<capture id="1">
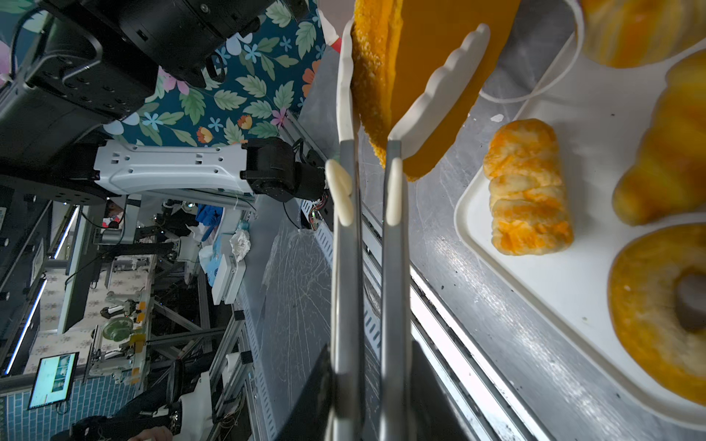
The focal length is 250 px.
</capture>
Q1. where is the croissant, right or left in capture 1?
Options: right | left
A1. right

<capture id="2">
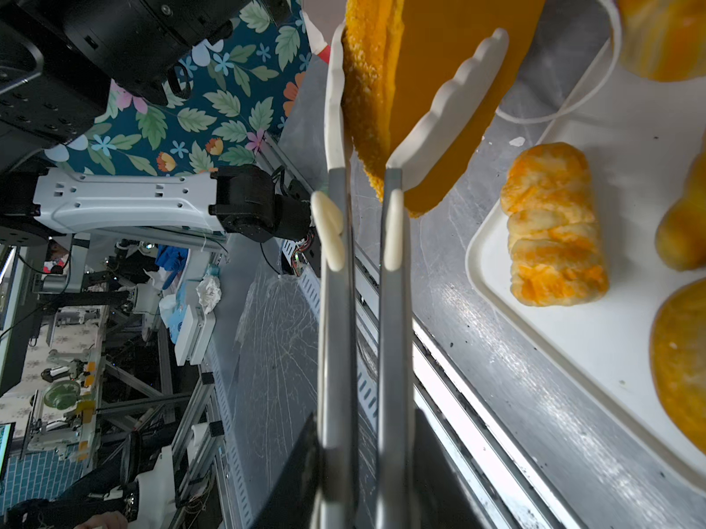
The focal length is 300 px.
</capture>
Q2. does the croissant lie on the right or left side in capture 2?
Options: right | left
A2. right

